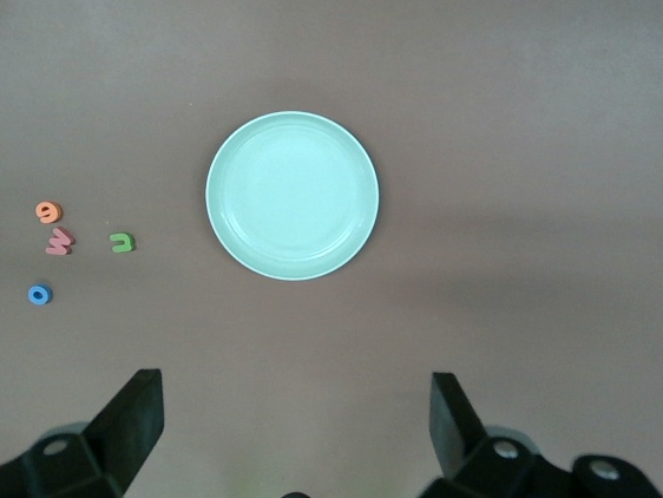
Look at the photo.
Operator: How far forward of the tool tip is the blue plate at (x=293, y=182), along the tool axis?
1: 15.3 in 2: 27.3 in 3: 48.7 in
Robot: 1
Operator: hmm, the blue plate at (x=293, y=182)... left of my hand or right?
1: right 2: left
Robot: 2
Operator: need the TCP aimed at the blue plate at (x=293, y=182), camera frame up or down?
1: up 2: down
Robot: 1
